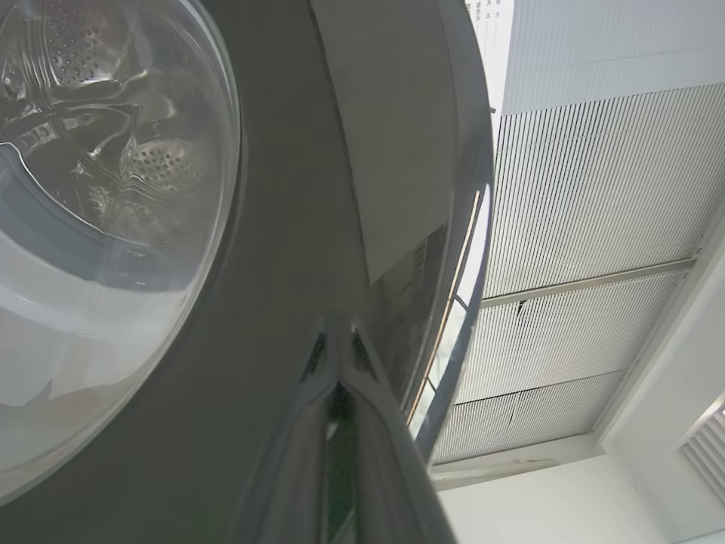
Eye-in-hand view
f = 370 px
From the camera's viewpoint, the closer of the point at 691,424 and the point at 642,69 is the point at 642,69.
The 3D distance between the point at 492,355 and the point at 538,477 comes to 1.09 m.
The point at 667,356 sits 2.17 m from the camera.
Measured in 3D, the distance from the point at 691,424 to the point at 544,172 is 1.72 m.
Weighing the point at 538,477 against the point at 544,172 for camera distance, the nearer is the point at 544,172.
The distance between the lens and the point at 492,355 is 2.11 m.
The segment joining the point at 642,69 and the point at 667,356 has a length of 1.65 m.
